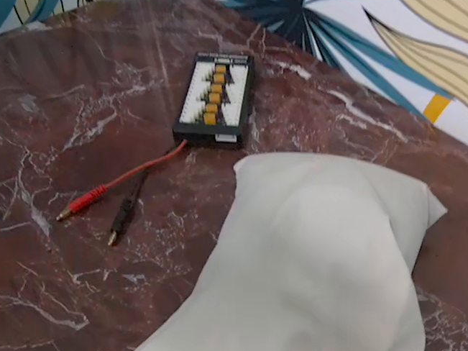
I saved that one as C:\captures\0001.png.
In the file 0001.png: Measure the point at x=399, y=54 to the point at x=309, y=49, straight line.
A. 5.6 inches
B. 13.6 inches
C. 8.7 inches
A. 5.6 inches
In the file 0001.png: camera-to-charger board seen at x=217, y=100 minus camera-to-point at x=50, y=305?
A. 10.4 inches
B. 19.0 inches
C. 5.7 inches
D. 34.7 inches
C. 5.7 inches
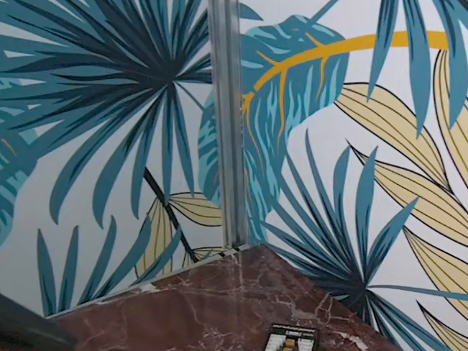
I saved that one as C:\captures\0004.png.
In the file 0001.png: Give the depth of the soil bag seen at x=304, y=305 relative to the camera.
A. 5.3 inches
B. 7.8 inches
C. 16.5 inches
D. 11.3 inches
D. 11.3 inches
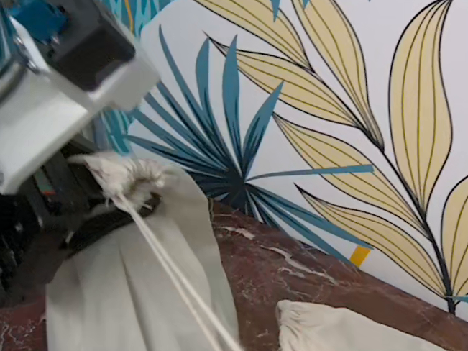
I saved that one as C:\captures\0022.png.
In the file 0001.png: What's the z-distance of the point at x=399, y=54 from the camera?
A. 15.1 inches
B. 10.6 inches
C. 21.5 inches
C. 21.5 inches
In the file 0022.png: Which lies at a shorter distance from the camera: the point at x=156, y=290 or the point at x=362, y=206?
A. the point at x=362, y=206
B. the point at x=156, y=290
B. the point at x=156, y=290
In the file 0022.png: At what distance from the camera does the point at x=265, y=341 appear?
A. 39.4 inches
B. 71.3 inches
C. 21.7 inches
C. 21.7 inches
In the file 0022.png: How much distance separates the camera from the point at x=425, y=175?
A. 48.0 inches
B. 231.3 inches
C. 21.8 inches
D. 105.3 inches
C. 21.8 inches
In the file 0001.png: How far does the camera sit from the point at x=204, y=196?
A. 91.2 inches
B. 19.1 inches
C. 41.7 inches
B. 19.1 inches
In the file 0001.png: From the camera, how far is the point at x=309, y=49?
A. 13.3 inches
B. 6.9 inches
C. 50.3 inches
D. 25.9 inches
D. 25.9 inches
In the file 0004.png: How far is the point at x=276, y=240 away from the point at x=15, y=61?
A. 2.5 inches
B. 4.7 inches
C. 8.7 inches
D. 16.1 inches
D. 16.1 inches
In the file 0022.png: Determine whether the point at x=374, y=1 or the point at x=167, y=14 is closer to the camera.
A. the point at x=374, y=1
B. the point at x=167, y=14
A. the point at x=374, y=1
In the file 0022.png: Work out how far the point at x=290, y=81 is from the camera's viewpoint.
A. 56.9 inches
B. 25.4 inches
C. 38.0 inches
B. 25.4 inches
